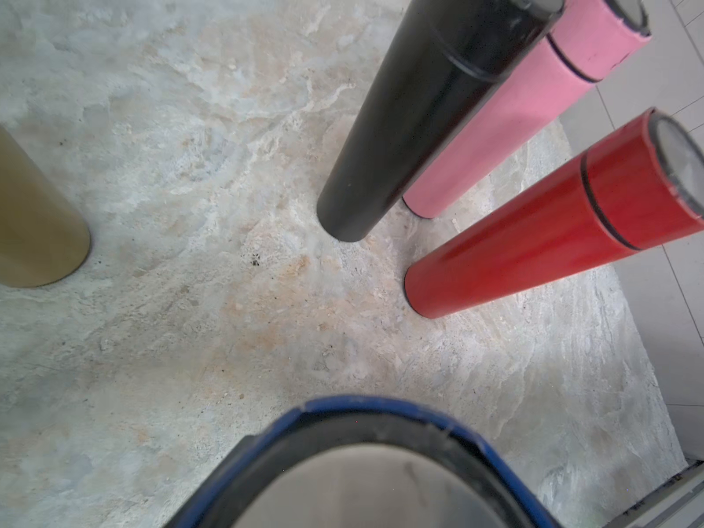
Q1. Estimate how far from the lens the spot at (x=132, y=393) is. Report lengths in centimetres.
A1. 21.1 centimetres

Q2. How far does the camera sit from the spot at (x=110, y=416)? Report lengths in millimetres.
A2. 203 millimetres

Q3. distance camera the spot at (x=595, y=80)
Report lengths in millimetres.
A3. 202 millimetres

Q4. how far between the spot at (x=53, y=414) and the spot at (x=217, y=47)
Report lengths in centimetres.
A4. 34.0 centimetres

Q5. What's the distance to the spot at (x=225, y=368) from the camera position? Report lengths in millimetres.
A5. 237 millimetres

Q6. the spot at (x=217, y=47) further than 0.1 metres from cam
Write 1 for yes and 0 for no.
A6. 1

